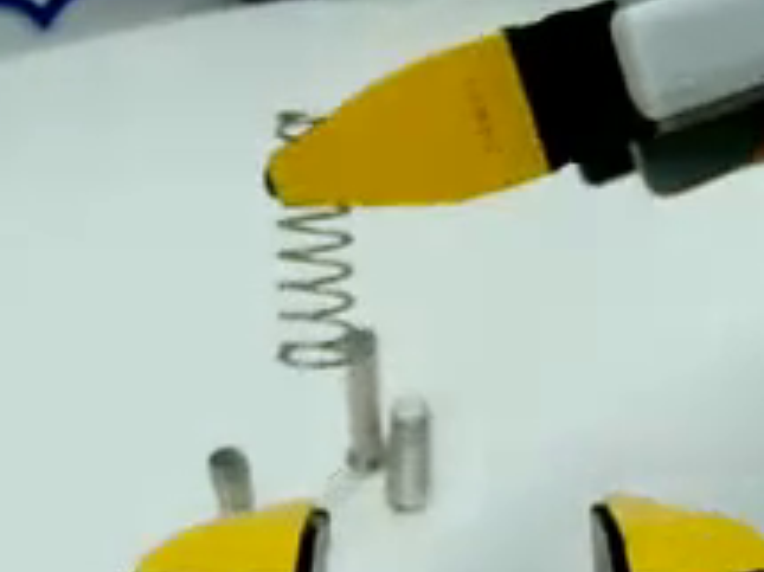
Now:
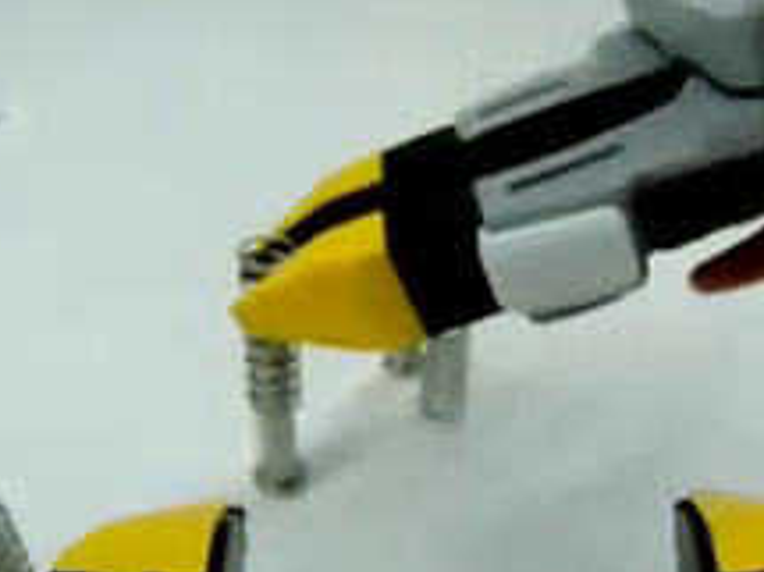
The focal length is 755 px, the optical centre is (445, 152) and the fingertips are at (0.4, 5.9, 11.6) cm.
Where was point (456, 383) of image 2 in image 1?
[421, 472]
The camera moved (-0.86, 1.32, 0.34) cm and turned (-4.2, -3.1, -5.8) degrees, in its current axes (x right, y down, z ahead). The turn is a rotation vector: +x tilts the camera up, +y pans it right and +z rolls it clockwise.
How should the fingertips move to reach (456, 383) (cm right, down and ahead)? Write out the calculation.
Same point in image 1: (421, 472)
Lens distortion: too large to triangulate
Depth: about 25.8 cm
Right of the camera: about 0.4 cm
Down from the camera: about 8.2 cm
Offset = (right, down, depth) - fingertips = (0.4, 8.2, 25.8) - (0.4, 5.9, 11.6) = (0.0, 2.3, 14.2) cm
Would closing now pinch that exact spot? no
